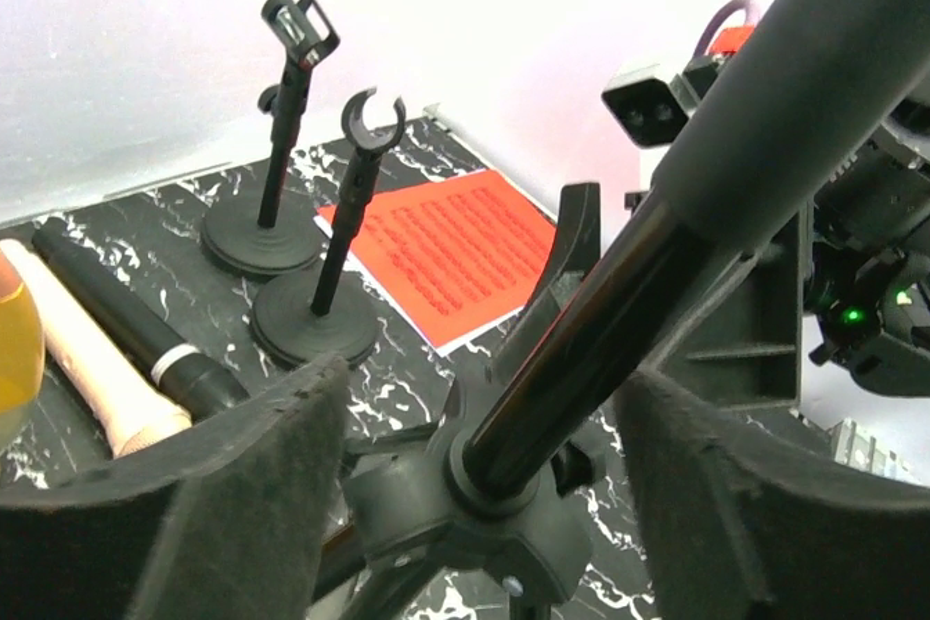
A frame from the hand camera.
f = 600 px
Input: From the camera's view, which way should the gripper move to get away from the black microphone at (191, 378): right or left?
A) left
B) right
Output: B)
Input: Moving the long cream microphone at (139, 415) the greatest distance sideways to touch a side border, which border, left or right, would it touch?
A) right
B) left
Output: A)
